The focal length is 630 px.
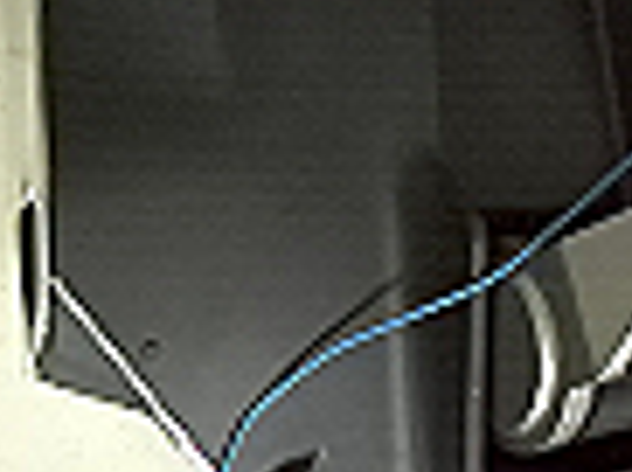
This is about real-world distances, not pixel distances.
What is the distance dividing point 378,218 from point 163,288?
0.12 metres

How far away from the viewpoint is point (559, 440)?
32.9 cm

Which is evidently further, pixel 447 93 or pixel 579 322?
pixel 447 93

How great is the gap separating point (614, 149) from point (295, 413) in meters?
0.33

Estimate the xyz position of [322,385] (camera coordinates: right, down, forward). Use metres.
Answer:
(0.005, 0.085, 0.365)

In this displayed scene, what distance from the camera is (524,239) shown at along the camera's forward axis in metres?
0.35

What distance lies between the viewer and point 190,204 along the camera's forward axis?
35.7 cm

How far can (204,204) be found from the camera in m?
0.36

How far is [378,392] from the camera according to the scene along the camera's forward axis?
14.63 inches

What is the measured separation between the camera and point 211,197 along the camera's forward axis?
0.36 m

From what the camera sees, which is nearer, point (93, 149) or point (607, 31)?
point (93, 149)

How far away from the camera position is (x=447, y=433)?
1.202 ft

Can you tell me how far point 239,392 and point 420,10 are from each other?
25.1 centimetres

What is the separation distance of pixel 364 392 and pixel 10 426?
0.39 meters

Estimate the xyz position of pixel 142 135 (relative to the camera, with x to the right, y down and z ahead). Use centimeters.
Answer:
(-9.0, -5.4, 35.1)

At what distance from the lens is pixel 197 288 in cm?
35.7

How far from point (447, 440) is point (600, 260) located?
0.470 ft

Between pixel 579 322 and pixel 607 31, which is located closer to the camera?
pixel 579 322

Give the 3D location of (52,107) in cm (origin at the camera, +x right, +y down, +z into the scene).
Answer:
(-13.0, -6.5, 34.0)

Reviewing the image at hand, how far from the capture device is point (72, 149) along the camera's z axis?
0.34 m

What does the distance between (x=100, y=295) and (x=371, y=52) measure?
202 mm
